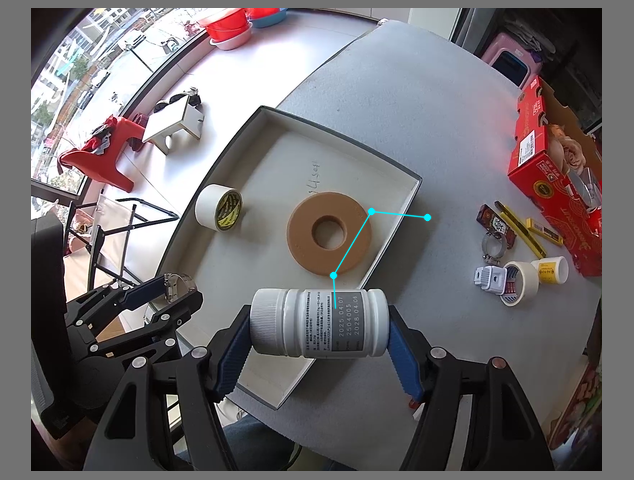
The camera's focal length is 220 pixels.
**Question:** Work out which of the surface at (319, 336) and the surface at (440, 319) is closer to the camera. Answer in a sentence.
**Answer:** For the surface at (319, 336) versus the surface at (440, 319), closer to the camera is the surface at (319, 336).

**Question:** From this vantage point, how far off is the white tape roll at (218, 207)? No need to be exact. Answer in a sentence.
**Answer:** Looking through the camera, the white tape roll at (218, 207) is about 193 millimetres away.

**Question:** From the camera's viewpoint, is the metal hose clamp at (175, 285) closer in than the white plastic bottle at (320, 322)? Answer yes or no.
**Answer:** no

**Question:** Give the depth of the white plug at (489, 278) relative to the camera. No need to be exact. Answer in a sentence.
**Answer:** From where the picture was taken, the white plug at (489, 278) is about 185 millimetres away.

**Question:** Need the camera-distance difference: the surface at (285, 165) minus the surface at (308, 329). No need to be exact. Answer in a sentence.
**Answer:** The camera's distance to the surface at (285, 165) is greater than its distance to the surface at (308, 329) by 144 millimetres.

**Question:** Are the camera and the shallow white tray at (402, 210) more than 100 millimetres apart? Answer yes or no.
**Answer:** yes

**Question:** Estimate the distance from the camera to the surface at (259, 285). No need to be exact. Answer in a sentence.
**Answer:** The range from the camera to the surface at (259, 285) is 223 millimetres.

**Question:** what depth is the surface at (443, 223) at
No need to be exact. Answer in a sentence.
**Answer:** The surface at (443, 223) lies at roughly 215 millimetres from the camera.

